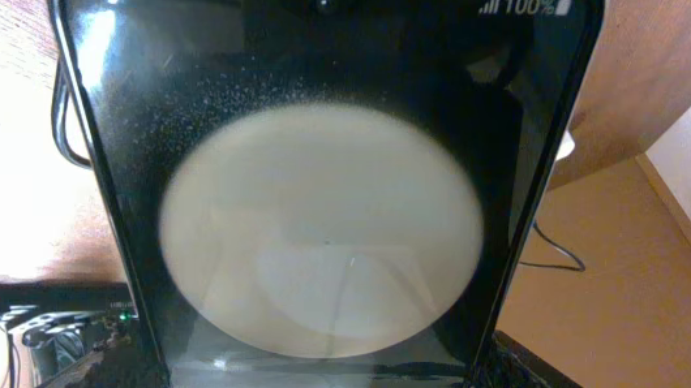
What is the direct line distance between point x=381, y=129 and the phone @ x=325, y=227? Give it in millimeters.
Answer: Measured point to point, point x=381, y=129 and the phone @ x=325, y=227 are 19 mm apart.
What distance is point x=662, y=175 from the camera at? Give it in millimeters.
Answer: From the viewpoint of this photo, point x=662, y=175 is 806 mm away.
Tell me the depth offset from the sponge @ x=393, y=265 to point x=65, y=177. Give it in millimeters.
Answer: I can't answer that: there isn't a sponge in the photo.
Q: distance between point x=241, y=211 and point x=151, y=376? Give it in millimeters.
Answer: As the crow flies, point x=241, y=211 to point x=151, y=376 is 46 mm.
